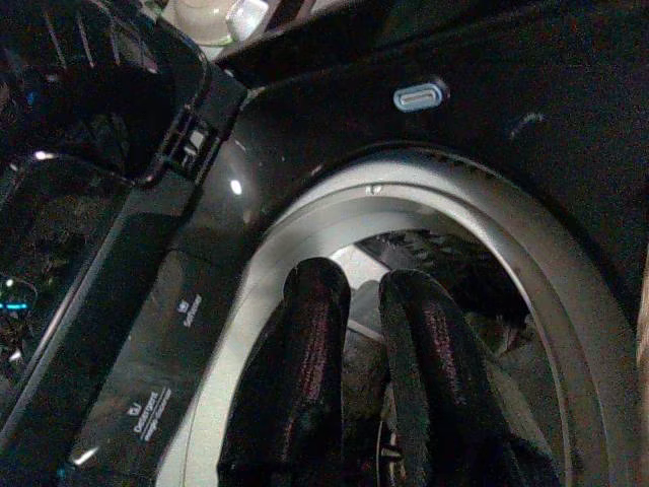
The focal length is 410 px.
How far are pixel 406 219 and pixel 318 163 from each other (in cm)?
9.8

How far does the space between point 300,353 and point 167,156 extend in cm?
33.2

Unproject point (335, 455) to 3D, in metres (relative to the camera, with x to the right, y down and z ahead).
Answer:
(0.001, 0.031, 0.061)

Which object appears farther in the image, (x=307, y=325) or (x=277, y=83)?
(x=277, y=83)

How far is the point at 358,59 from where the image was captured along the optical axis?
0.308m

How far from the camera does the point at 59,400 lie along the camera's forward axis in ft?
1.118

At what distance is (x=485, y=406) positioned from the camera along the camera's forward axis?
0.061 meters

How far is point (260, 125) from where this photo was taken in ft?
1.291

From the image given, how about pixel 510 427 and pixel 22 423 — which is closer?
pixel 510 427

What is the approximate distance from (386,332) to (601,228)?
0.191 metres

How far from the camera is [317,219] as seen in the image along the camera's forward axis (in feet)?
1.433

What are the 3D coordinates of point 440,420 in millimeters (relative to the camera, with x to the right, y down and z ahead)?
(17, 27, 62)

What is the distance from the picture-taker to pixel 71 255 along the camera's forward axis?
1.112ft

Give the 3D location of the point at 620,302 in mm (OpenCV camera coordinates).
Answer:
(151, 31, 212)

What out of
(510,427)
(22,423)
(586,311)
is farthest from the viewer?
(22,423)

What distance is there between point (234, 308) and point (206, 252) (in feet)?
0.288

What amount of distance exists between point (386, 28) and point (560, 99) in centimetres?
12.1

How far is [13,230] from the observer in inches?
12.05

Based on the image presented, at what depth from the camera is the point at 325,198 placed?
411mm

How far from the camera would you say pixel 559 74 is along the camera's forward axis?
22.8cm

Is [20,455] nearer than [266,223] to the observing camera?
Yes

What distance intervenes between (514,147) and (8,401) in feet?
1.357

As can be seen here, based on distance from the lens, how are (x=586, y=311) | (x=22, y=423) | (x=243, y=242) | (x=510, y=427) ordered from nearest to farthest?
1. (x=510, y=427)
2. (x=586, y=311)
3. (x=22, y=423)
4. (x=243, y=242)
